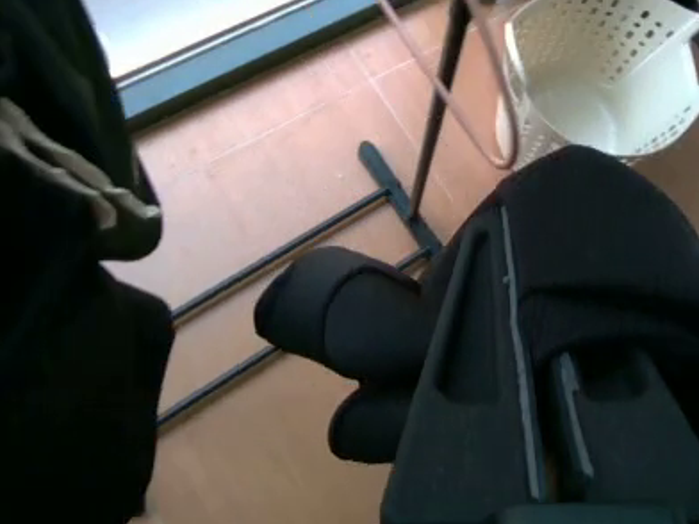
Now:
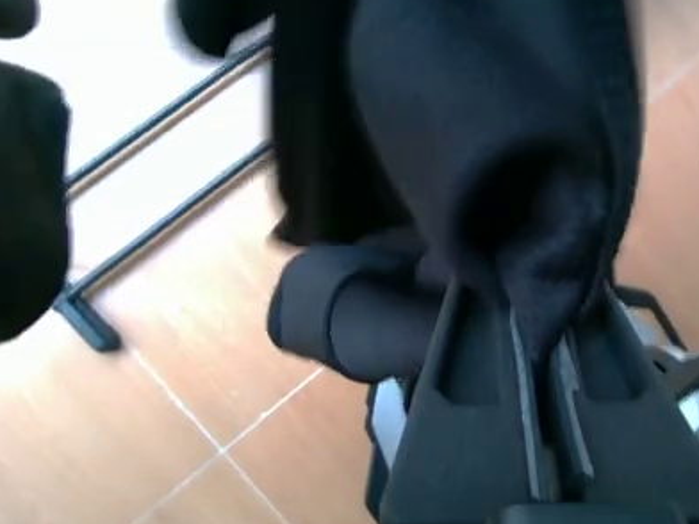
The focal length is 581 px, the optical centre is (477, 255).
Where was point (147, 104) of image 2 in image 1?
[214, 274]
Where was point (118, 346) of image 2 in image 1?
[142, 510]
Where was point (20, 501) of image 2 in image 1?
out of view
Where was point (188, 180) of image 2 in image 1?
[239, 348]
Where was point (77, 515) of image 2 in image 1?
out of view
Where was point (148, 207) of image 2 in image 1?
[198, 371]
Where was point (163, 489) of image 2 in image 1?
out of view
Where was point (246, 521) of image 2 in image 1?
out of view
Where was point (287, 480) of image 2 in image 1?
out of view
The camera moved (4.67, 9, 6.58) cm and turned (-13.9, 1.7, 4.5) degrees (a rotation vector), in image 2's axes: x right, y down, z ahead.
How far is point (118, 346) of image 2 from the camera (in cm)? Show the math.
Match in image 1: (142, 510)
Lens distortion: small
Without the rotation = (142, 510) rotated by (13.9, -1.7, -4.5) degrees = (160, 382)
Disparity in x = 160 − 118 = 42 px
Pixels from centre = 160 − 477 = -317 px
Depth = (focal length × move right − pixels from centre × move ahead) / disparity = (581 × 4.67 − (-317) × 6.58) / 42 = (2713.27 − (-2085.86)) / 42 = 4799.13 / 42 = 114.3 cm
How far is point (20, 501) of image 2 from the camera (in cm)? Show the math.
Match in image 1: out of view, so can't triangulate
Estimated depth ≈ 111.6 cm
